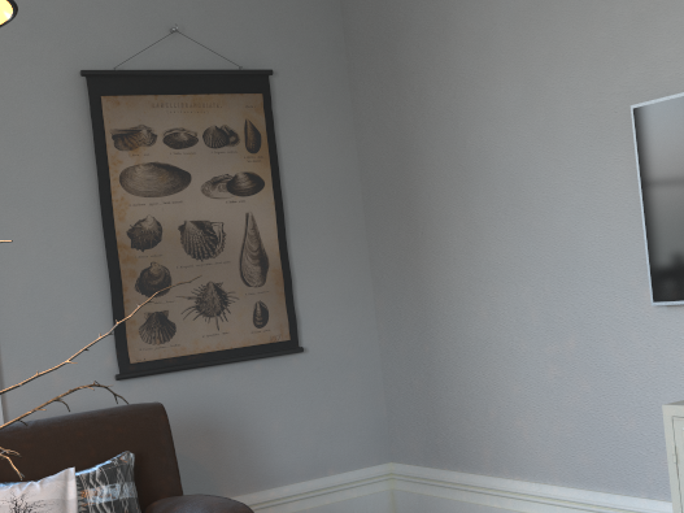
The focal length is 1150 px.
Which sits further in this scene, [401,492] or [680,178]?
[401,492]

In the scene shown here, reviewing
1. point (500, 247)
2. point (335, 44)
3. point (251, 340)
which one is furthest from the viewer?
point (335, 44)

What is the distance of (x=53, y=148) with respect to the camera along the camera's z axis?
418 centimetres

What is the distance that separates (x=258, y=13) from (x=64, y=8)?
80 centimetres

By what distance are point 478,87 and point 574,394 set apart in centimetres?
114

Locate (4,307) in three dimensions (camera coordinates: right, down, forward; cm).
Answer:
(-118, 18, 404)

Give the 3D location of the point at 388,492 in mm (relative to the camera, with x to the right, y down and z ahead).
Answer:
(195, 985, 4766)

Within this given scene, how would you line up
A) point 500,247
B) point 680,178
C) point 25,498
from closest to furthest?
1. point 25,498
2. point 680,178
3. point 500,247

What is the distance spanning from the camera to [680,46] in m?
3.35

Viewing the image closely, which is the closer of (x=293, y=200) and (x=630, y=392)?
(x=630, y=392)

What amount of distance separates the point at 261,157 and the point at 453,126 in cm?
79

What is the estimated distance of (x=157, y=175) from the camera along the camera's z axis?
4333 mm

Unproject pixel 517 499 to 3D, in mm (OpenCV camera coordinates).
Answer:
(632, 876, 4123)

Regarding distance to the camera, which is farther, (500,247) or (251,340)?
(251,340)

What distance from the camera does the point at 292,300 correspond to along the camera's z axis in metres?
4.60

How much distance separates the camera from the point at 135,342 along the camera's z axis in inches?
168

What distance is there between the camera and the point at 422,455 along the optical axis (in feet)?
15.2

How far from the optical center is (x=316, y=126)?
476cm

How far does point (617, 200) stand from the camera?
3.62 m

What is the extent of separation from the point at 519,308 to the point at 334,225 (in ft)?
3.36

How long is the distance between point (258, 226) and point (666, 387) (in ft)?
5.76

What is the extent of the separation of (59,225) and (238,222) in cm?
70

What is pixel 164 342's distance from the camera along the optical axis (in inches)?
170
